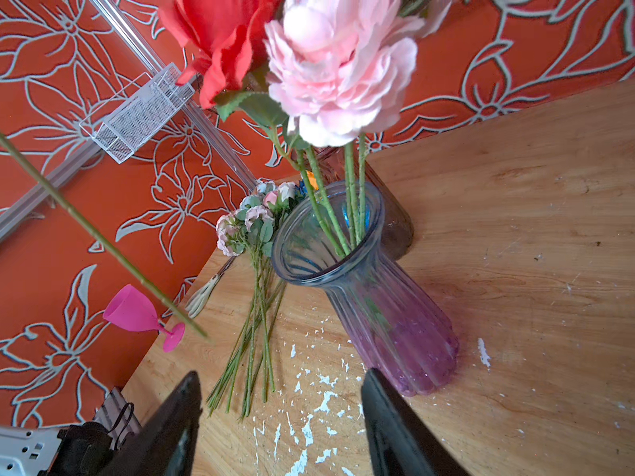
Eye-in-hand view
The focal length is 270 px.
In image terms, to be aligned with the gripper, the flower stem located at (336,222) must travel to the left.
Along the image's vertical axis, the flower stem located at (336,222) is displaced from the vase located at (397,326) in this direction: up.
Horizontally, the gripper falls on this side of the vase located at (397,326) in the photo: left
Pushing the pink bloom located at (341,48) to the vase located at (397,326) moves it, in depth from the camera, farther
Pushing the flower stem located at (336,222) to the pink bloom located at (341,48) moves it, in depth from the camera, closer
As viewed by the camera, the pink bloom located at (341,48) sits, relative to the gripper fingers, on the right.
Vertical direction in the photo, the vase located at (397,326) to the pink bloom located at (341,48): up.
